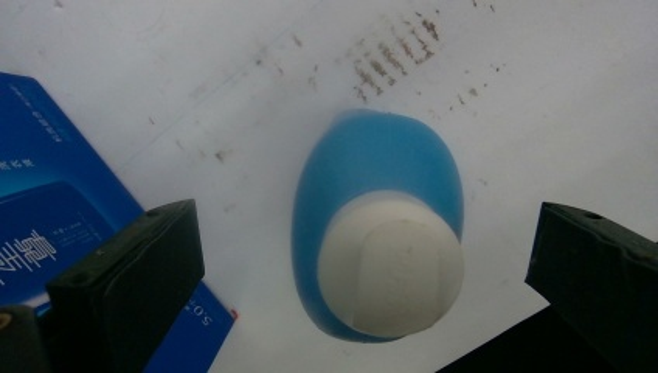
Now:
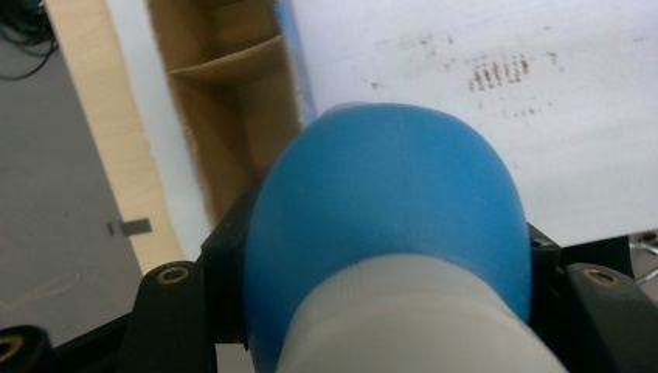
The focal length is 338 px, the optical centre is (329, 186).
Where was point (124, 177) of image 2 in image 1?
out of view
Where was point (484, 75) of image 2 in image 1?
[374, 69]
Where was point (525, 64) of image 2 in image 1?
[430, 25]
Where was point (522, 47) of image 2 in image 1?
[413, 2]
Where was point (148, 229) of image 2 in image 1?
out of view
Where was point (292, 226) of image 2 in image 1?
moved
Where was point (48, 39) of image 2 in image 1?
out of view
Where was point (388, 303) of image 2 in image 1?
moved
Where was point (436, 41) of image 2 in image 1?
[277, 51]
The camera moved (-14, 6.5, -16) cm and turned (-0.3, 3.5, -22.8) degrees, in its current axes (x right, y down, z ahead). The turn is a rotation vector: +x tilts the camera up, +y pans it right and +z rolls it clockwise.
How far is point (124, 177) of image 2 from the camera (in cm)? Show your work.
Match in image 1: out of view, so can't triangulate
Depth by eye ≈ 47.0 cm
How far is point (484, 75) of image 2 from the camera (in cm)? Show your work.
Match in image 1: (374, 69)
Lens distortion: small
With the camera's turn undone = (374, 69) rotated by (0.3, -3.5, 22.8) degrees = (395, 91)
Shift in x = 395 - 484 = -89 px
Pixels from centre = 395 - 329 = 66 px
Depth = (focal length * move right - pixels from centre * move ahead) / shift = (338 * (-14) - 66 * (-16)) / (-89) = (-4732 - (-1056)) / (-89) = -3676 / (-89) = 41.3 cm
